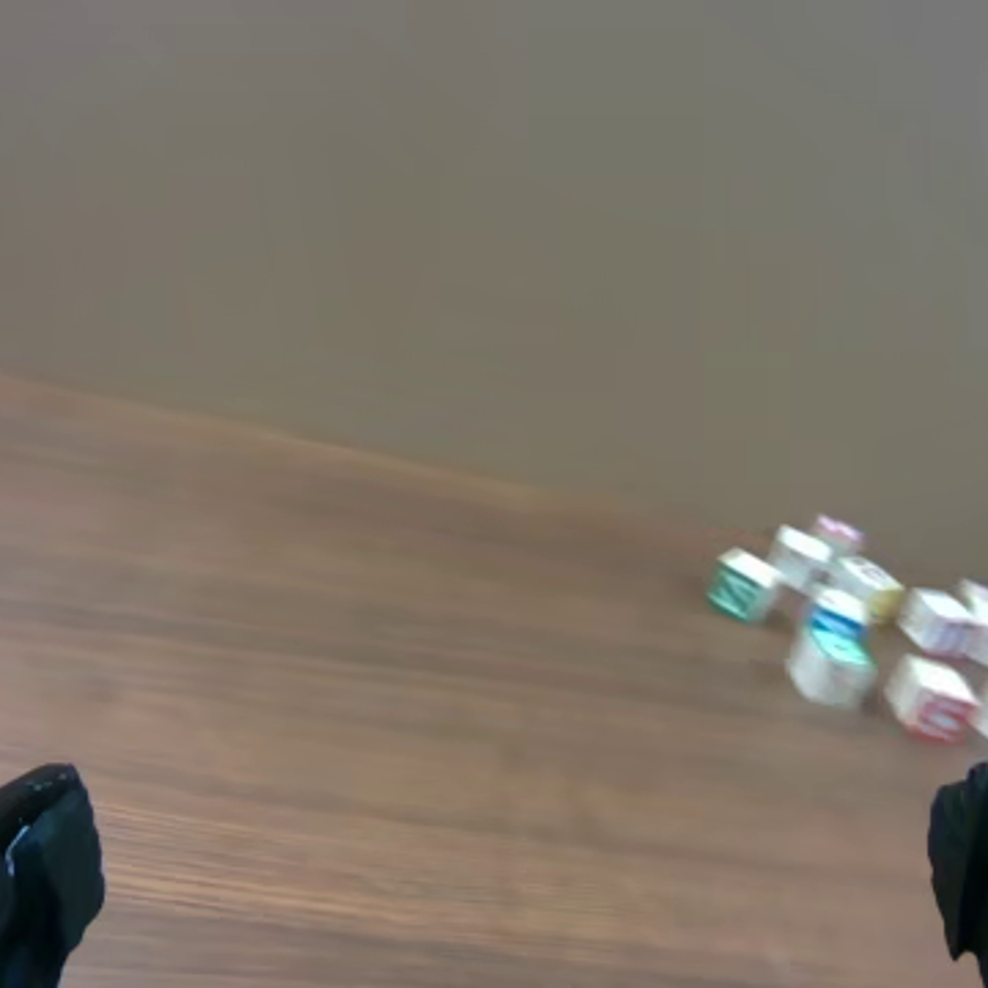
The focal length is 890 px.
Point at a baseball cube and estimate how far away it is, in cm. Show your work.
Pixel: (931, 701)
Opposite edges: (914, 730), (946, 667)
Size in the image = √((946 − 914)² + (730 − 667)²) = 71 px
Physical size ≈ 4.1 cm
Distance = focal length × physical size / size in the image = 890 × 4.1 / 71 = 51.4 cm
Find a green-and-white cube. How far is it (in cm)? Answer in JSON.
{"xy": [742, 588], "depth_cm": 55.0}
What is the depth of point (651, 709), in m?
0.447
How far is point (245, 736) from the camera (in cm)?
35.7
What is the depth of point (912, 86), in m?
0.550
